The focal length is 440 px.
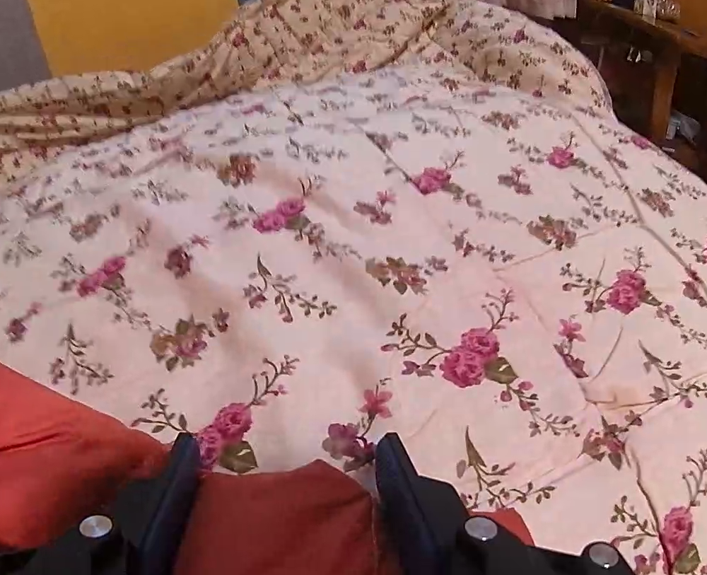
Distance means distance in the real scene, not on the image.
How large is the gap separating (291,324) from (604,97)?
600mm

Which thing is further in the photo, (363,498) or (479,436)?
(479,436)

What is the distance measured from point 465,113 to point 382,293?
0.188 metres

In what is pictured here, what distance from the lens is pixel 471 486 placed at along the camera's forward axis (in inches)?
4.90

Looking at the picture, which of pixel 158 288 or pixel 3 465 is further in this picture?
pixel 158 288

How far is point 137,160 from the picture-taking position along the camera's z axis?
404mm

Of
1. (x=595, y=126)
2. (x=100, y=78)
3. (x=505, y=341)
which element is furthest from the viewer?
(x=100, y=78)

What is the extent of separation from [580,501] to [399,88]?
0.454 metres

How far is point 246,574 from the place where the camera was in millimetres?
86

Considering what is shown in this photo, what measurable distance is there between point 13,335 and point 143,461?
0.434 feet

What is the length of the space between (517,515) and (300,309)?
0.372 feet

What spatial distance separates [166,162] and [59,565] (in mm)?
268

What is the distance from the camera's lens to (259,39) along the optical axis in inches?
27.36

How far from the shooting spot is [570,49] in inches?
20.93

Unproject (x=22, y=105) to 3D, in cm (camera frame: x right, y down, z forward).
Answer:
(-57.7, -36.3, 57.2)

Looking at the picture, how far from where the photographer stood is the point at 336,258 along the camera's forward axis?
19.5cm

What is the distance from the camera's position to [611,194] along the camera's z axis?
0.755ft

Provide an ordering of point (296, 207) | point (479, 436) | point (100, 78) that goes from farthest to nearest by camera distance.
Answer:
point (100, 78) > point (296, 207) > point (479, 436)

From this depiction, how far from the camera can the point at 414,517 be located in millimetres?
81

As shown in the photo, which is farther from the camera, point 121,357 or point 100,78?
point 100,78

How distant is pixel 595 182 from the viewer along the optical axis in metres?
0.238

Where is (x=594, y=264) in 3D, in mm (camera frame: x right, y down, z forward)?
(119, -15, 190)

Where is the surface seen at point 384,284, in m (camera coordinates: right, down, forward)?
(0.013, -0.001, 0.183)
